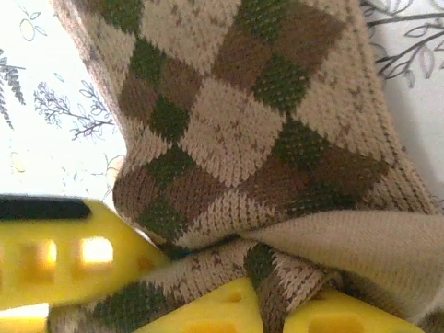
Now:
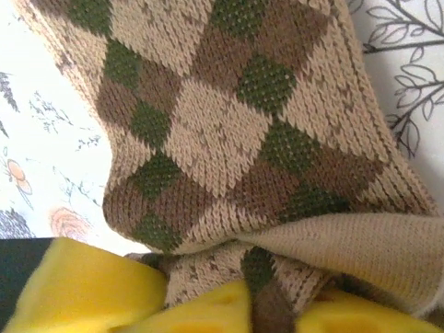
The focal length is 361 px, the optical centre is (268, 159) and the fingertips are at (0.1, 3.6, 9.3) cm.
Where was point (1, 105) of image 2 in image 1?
[9, 98]
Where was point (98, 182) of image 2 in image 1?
[90, 170]
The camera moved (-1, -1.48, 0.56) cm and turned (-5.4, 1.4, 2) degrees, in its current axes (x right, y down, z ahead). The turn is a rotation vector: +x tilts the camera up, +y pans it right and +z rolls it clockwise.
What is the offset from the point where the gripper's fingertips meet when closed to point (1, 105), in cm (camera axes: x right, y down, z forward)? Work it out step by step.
Match in image 1: (9, 98)
Lens distortion: small
Without the rotation = (9, 98) rotated by (5.4, -1.4, -2) degrees = (-13, 71)
Disparity in y = 71 - 105 = -34 px
Pixels from centre = 71 - 159 = -88 px
Depth = (focal length * move down - pixels from centre * move ahead) / disparity = (361 * (-1.48) - (-88) * 0.56) / (-34) = (-534.28 - (-49.28)) / (-34) = -485 / (-34) = 14.3 cm
Right of the camera = (x - centre x) * depth / focal length = (1 - 268) * 14.3 / 361 = -10.6 cm
Down from the camera = (y - centre y) * depth / focal length = (105 - 159) * 14.3 / 361 = -2.1 cm
From the fingertips = (right, down, depth) - fingertips = (-10.6, -2.1, 14.3) - (0.1, 3.6, 9.3) = (-10.7, -5.7, 5.0) cm
Between the fingers? no
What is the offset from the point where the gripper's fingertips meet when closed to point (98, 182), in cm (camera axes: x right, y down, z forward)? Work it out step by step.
Match in image 1: (90, 170)
Lens distortion: small
Without the rotation = (90, 170) rotated by (5.4, -1.4, -2) degrees = (79, 142)
Disparity in y = 142 - 182 = -40 px
Pixels from centre = 142 - 159 = -17 px
Depth = (focal length * move down - pixels from centre * move ahead) / disparity = (361 * (-1.48) - (-17) * 0.56) / (-40) = (-534.28 - (-9.52)) / (-40) = -524.76 / (-40) = 13.1 cm
Right of the camera = (x - centre x) * depth / focal length = (98 - 268) * 13.1 / 361 = -6.2 cm
Down from the camera = (y - centre y) * depth / focal length = (182 - 159) * 13.1 / 361 = 0.8 cm
From the fingertips = (right, down, depth) - fingertips = (-6.2, 0.8, 13.1) - (0.1, 3.6, 9.3) = (-6.3, -2.8, 3.8) cm
Between the fingers? no
